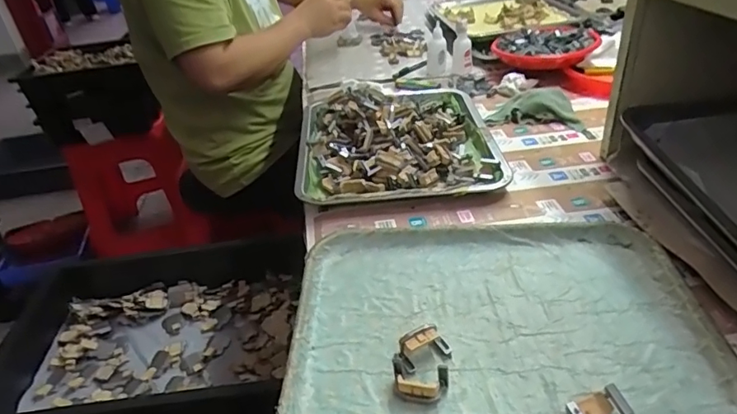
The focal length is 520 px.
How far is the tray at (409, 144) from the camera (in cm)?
74.7
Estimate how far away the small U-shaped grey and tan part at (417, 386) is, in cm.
40.1
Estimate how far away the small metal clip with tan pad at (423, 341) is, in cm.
42.9
